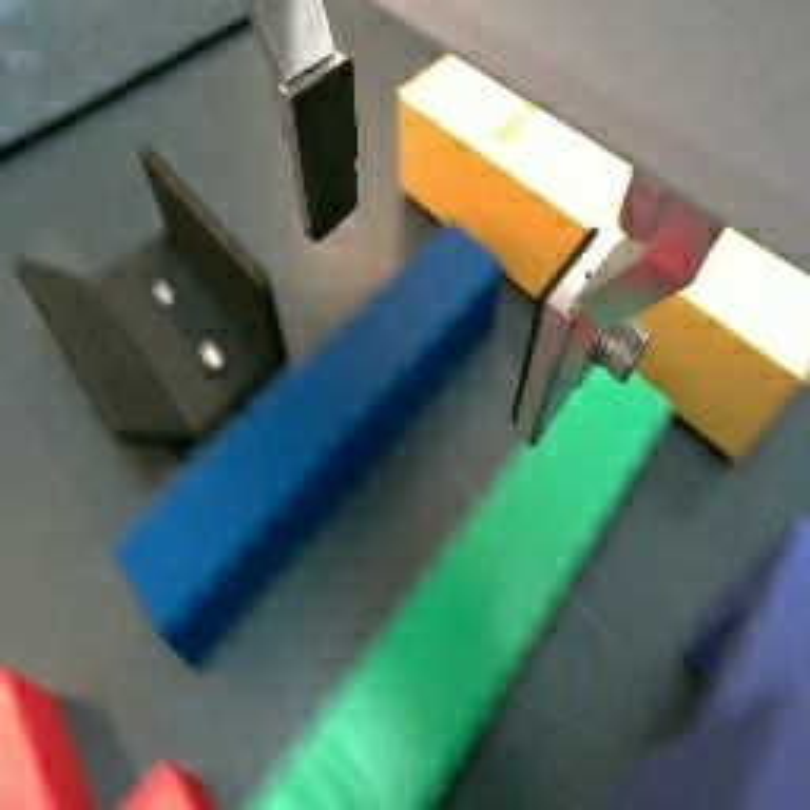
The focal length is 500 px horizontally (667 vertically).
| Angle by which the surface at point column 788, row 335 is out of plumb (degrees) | 89 |
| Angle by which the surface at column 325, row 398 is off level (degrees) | 0 |
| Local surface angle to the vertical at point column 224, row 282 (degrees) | 5 |
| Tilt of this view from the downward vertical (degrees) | 35 |
